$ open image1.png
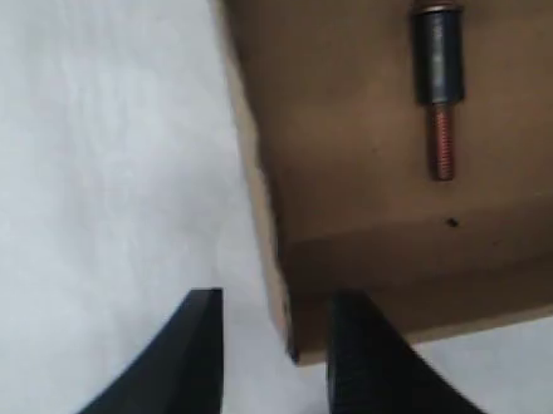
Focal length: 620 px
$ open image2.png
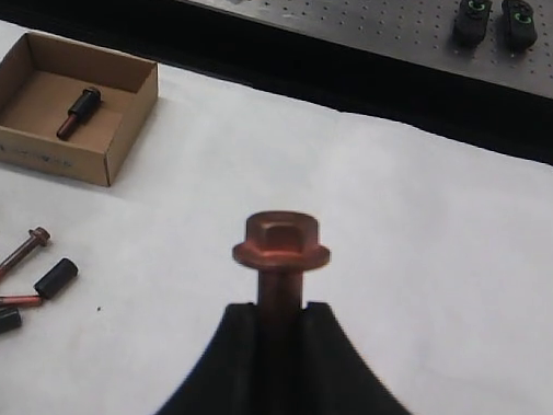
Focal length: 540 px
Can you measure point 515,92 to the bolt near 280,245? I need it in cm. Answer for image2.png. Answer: 62
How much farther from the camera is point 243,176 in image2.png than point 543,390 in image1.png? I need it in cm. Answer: 24
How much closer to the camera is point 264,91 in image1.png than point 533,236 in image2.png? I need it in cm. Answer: 31
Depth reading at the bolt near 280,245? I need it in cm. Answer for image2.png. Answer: 11
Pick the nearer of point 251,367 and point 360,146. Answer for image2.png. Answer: point 251,367
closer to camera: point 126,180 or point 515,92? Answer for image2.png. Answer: point 126,180
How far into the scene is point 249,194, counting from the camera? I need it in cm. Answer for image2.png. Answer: 56
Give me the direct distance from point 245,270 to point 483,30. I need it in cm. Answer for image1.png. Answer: 15
